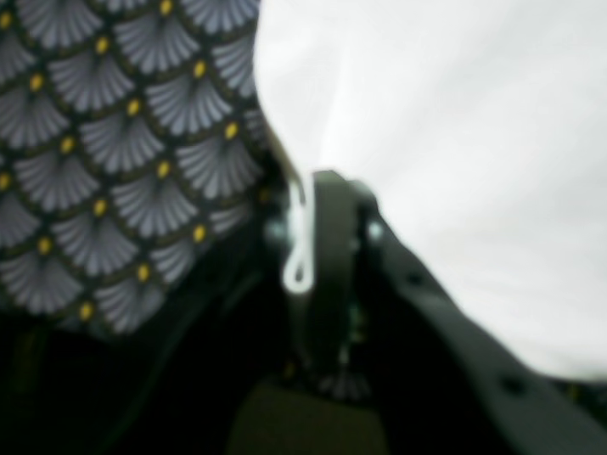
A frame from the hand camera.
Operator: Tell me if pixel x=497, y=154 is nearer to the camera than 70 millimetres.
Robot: no
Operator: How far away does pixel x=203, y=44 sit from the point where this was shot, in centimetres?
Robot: 17.3 centimetres
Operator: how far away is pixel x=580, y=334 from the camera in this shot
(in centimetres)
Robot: 14.9 centimetres
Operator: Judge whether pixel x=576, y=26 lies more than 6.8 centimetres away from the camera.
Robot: yes
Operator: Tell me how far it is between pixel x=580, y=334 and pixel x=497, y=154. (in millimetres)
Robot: 65 millimetres
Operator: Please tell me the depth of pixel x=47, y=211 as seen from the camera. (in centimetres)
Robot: 17.5 centimetres
